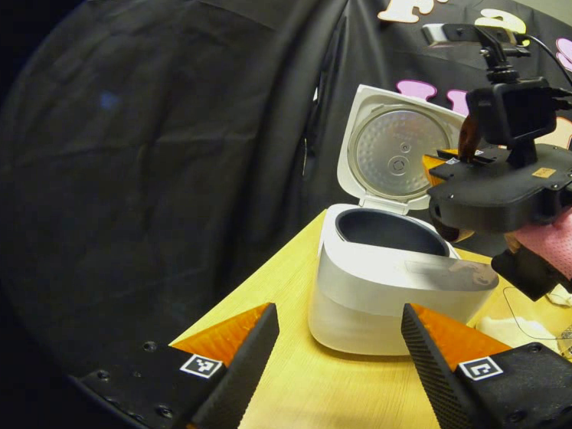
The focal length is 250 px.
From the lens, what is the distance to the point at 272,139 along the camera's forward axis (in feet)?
2.450

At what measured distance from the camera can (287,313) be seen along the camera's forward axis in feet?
1.163

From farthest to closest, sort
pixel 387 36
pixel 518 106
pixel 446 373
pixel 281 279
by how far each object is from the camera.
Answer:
pixel 387 36 > pixel 281 279 > pixel 518 106 > pixel 446 373

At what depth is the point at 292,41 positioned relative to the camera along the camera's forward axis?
58.5cm

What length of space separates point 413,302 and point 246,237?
68.9cm

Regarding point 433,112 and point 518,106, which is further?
point 433,112

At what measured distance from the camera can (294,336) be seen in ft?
1.033

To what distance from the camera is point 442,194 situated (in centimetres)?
12.8

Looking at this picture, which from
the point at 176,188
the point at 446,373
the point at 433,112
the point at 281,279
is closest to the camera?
the point at 446,373

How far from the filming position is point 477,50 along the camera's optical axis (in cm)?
48.9

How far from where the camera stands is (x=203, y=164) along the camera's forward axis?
1.882ft

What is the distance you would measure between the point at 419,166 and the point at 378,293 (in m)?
0.305

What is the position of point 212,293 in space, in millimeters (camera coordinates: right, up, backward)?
(-247, -282, -732)

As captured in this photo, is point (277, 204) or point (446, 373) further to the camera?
point (277, 204)

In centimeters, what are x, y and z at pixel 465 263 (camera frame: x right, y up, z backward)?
(20.0, -6.7, -21.8)

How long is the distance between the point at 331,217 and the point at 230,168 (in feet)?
1.210

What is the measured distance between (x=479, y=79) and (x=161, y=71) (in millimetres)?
970

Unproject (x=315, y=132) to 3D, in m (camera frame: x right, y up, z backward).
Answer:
(0.096, 0.330, -0.818)

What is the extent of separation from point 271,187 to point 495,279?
0.710 metres

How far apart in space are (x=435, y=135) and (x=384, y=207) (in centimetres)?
18.4

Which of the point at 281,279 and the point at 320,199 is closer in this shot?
the point at 281,279

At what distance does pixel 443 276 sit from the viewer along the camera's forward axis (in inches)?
7.97

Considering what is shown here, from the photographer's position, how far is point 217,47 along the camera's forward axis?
431 millimetres
